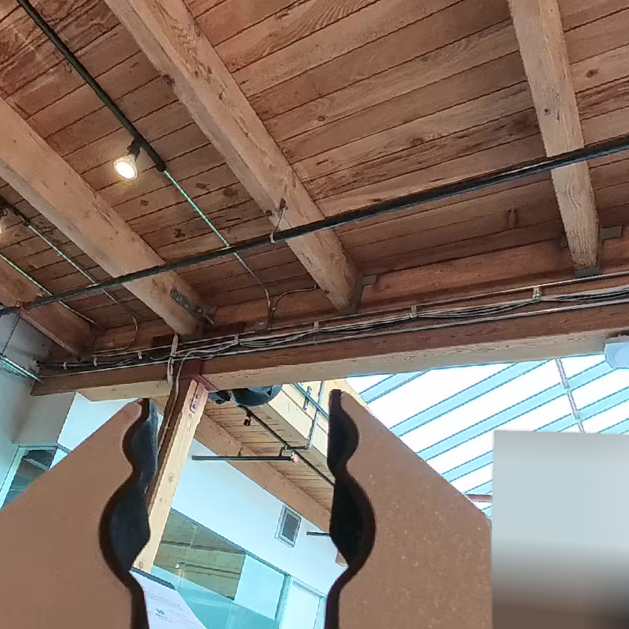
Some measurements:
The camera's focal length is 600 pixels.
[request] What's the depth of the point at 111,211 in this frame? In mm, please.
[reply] 3779 millimetres.
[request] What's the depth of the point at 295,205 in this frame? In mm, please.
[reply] 3269 millimetres.
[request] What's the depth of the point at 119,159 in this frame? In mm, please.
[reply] 3165 millimetres.
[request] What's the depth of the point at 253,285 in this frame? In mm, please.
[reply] 4175 millimetres.
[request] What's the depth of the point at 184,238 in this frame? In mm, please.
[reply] 3913 millimetres.
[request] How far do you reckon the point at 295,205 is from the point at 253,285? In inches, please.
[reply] 40.3 inches.
